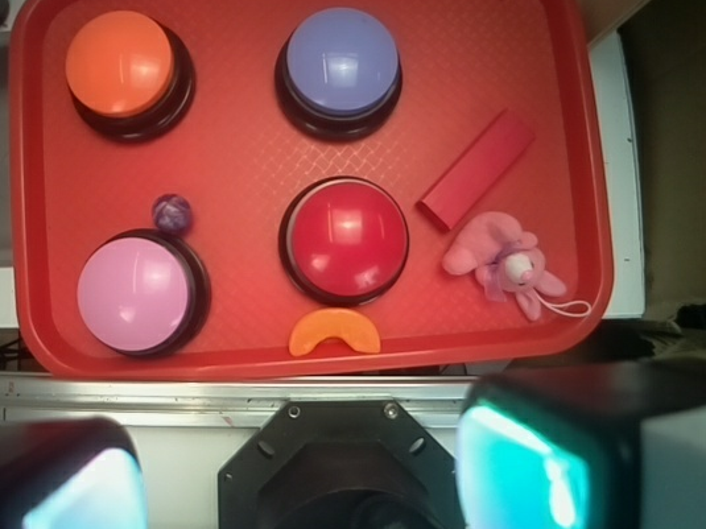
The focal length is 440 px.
Pixel (x=504, y=71) is at a depth of 322mm.
distance from pixel (x=127, y=73) to pixel (x=504, y=71) is roughly 257mm
Depth-wise, of pixel (x=197, y=261) and pixel (x=471, y=34), the nearer is pixel (x=197, y=261).
As the crow flies, pixel (x=544, y=187) to pixel (x=622, y=111) is 98mm.
The Euclidean distance from pixel (x=471, y=34) to pixel (x=86, y=219) measures 301mm.
